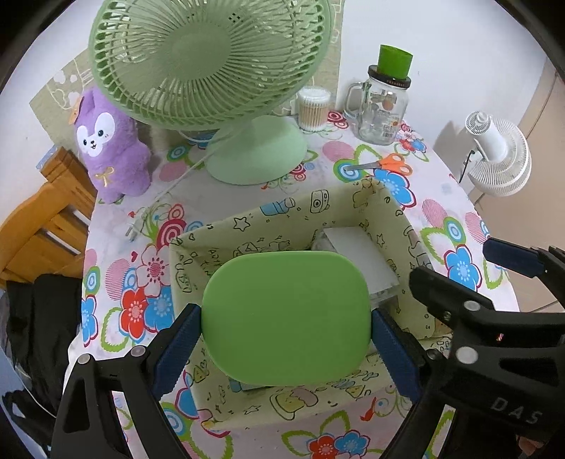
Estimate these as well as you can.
1. please estimate depth for point (175, 134)
Measure in cm.
Around 35.0 cm.
2. Range to point (249, 63) in cm?
Point (249, 63) sits about 12.2 cm away.
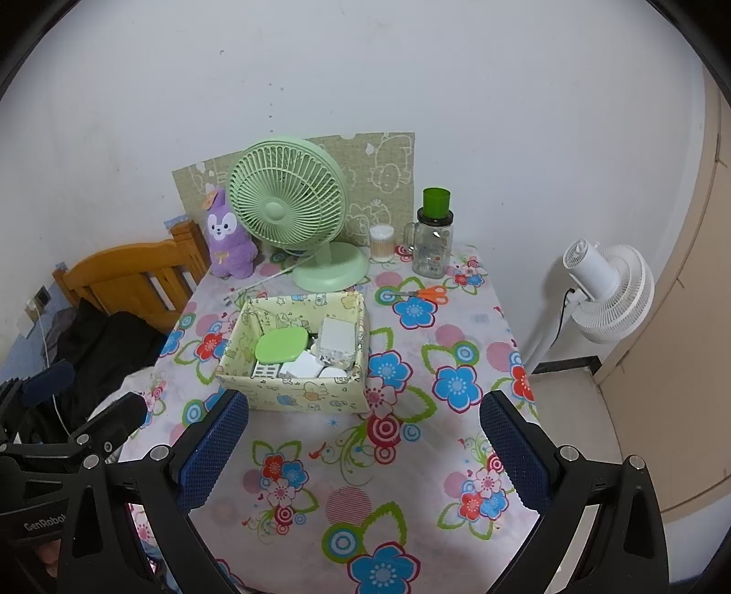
3. please estimate depth for point (355, 173)
Measure in cm.
Around 58.0 cm.
4. Range to point (319, 464) in cm?
Point (319, 464) sits about 34.3 cm away.
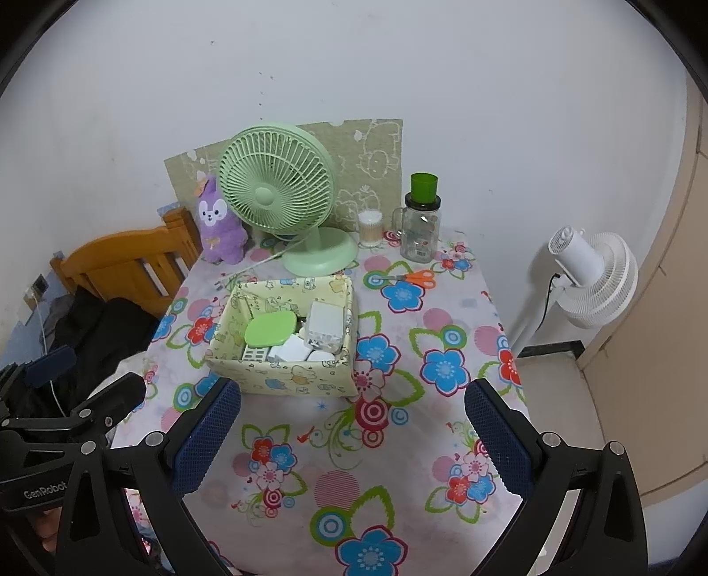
5. please estimate depth for point (184, 406)
Measure in cm.
Around 38.1 cm.
6. Range to point (339, 173) in cm?
Point (339, 173) sits about 58.5 cm away.
